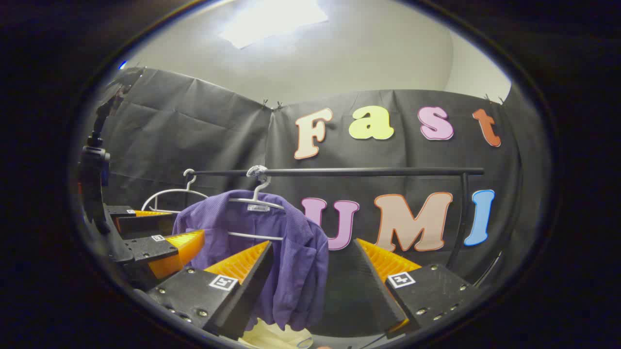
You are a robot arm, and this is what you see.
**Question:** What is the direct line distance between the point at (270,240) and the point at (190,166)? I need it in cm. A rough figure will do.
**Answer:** 60 centimeters

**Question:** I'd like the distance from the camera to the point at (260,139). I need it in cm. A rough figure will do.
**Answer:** 96 centimeters

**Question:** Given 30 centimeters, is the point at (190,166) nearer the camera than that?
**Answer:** nope

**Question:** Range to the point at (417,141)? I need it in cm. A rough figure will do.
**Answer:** 58 centimeters

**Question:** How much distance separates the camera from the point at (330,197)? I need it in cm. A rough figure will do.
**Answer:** 73 centimeters

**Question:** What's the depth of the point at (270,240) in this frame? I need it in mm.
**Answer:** 335 millimeters

